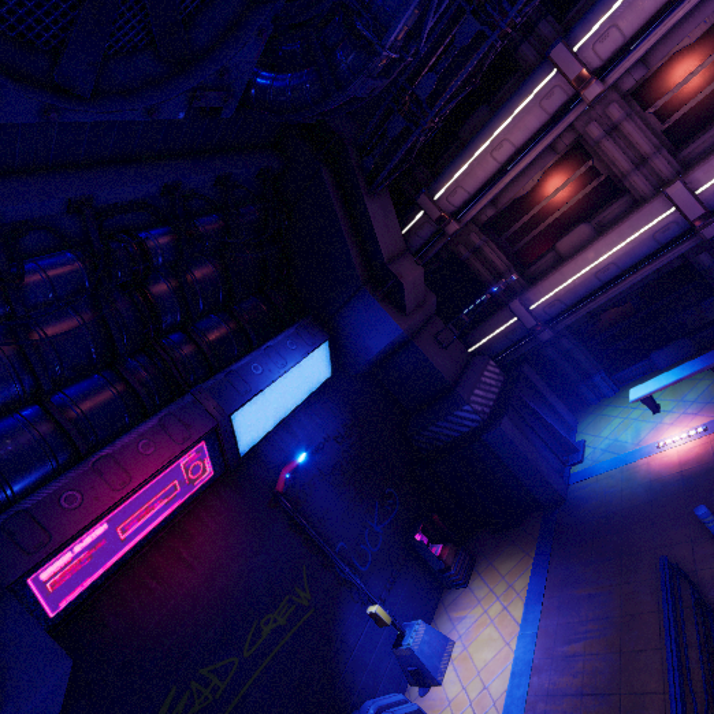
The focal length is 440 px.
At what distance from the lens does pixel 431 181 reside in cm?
1459

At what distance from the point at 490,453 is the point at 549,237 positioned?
7222mm

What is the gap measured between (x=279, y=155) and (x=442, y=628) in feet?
44.1

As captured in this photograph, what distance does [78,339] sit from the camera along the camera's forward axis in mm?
8548

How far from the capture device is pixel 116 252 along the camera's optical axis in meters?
8.67

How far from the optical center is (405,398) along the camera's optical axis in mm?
14342

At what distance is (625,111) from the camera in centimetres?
1141

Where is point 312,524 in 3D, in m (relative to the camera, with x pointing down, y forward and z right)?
(4.39, 11.50, -1.15)

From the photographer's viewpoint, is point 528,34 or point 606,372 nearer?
point 528,34

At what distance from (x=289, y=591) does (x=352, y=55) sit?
10860 mm

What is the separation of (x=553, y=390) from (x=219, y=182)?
1329 centimetres

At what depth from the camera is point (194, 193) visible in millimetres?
10151

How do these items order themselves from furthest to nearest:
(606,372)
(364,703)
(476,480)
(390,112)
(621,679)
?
(606,372), (476,480), (390,112), (364,703), (621,679)

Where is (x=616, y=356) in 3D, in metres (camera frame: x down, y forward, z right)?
(-0.02, 14.67, 8.83)

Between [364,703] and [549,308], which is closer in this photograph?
[364,703]

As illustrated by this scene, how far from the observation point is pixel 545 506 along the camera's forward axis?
490 inches

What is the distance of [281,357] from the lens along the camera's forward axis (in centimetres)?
1231

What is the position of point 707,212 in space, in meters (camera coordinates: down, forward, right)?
(-3.64, 10.84, 8.86)

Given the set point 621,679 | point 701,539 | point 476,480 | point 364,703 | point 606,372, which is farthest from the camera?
point 606,372

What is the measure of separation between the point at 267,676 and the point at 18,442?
22.0ft

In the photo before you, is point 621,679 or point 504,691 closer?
point 621,679

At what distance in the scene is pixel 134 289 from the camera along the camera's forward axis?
960cm

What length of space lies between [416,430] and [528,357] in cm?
538
